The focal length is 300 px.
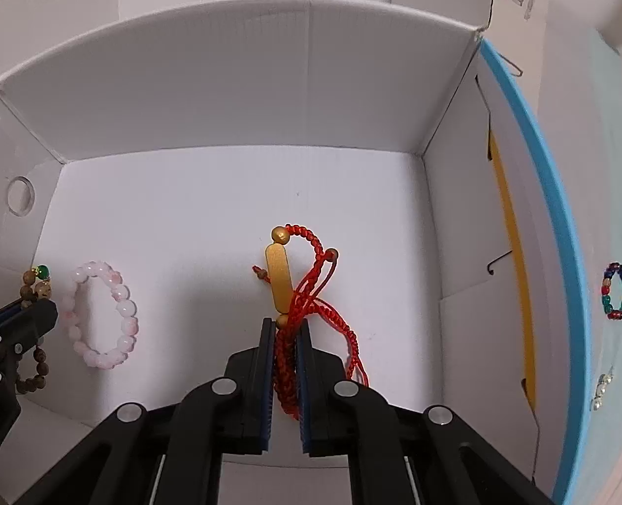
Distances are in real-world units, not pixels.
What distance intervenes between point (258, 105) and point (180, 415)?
0.18 m

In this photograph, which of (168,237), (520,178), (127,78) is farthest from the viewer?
(168,237)

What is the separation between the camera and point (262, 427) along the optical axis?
0.07 meters

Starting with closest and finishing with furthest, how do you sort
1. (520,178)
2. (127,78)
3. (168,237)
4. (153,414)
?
(153,414), (520,178), (127,78), (168,237)

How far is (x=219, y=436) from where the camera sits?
2.39 inches

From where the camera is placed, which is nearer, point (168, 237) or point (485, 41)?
point (485, 41)

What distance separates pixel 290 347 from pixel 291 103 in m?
0.15

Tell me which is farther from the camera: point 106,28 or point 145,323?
point 145,323

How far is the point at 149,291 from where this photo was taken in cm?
17.9

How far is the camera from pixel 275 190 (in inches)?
8.07

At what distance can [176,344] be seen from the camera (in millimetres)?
169

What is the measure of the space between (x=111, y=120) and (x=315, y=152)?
15.8 centimetres

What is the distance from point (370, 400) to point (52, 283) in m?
0.24

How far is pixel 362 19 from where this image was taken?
0.12 m

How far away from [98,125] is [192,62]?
0.328ft

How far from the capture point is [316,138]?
0.21m

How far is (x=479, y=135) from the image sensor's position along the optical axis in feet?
0.44

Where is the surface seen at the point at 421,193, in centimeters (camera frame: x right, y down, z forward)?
(8.1, -4.3, 20.9)

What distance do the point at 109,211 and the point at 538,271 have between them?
26.7cm

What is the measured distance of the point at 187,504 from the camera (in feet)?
0.12

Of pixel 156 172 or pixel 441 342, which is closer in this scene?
pixel 441 342

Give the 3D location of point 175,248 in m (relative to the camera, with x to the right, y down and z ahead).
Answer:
(-0.091, -0.003, 0.189)

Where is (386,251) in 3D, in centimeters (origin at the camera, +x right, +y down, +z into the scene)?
(4.9, -0.1, 19.4)
